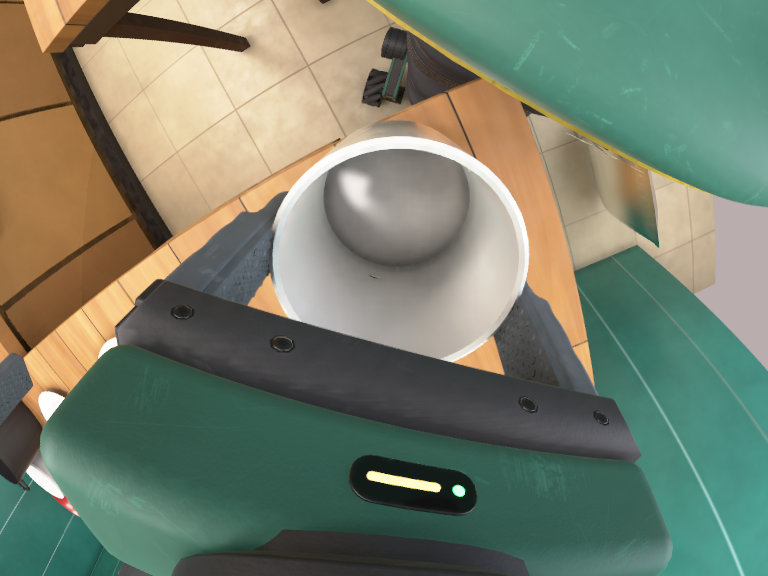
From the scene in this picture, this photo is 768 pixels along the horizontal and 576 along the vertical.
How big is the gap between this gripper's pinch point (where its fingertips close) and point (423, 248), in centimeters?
5.9

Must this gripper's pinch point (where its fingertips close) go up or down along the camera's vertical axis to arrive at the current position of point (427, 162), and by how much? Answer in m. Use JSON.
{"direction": "up", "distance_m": 0.052}

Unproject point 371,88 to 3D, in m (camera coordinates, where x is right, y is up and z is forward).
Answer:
(-0.037, 0.593, 1.041)

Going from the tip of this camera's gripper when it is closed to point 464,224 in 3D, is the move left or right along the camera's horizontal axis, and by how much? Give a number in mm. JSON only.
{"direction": "right", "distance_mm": 44}

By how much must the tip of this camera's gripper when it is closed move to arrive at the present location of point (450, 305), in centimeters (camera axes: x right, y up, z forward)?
(2.8, -2.9, 0.7)

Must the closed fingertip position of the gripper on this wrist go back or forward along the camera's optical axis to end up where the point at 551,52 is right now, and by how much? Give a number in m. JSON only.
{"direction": "back", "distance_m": 0.053}

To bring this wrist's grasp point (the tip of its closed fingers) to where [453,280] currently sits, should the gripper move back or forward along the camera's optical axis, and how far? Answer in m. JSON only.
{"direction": "forward", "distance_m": 0.022}

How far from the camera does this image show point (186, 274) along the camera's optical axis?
9.4 centimetres

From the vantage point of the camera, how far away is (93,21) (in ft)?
1.261

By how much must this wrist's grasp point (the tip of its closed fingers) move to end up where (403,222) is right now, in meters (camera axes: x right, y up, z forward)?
(0.006, 0.020, 0.048)

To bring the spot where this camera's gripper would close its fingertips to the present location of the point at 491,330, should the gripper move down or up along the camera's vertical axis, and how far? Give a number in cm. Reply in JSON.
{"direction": "down", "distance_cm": 3.8}

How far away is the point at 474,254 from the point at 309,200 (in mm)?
90

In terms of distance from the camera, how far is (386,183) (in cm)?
22.1

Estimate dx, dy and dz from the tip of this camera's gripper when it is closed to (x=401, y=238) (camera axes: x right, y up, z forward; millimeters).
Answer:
(5, 11, 53)

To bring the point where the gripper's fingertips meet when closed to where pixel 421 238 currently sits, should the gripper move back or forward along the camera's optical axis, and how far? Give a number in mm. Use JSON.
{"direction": "forward", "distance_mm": 53}

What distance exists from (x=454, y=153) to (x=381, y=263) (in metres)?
0.132

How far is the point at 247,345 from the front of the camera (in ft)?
0.214

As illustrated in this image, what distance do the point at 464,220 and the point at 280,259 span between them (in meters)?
0.128

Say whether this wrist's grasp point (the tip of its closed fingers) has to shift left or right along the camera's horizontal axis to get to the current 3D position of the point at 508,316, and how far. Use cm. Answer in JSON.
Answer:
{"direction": "right", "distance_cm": 4.5}

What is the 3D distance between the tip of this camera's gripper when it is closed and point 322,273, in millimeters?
41
